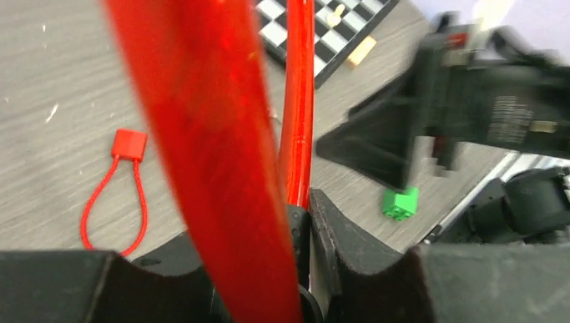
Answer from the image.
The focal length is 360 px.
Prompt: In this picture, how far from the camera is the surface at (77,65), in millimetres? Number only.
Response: 434

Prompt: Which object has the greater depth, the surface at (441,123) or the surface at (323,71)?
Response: surface at (323,71)

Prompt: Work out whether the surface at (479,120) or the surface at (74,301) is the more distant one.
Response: surface at (479,120)

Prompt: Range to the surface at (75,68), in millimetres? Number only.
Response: 431

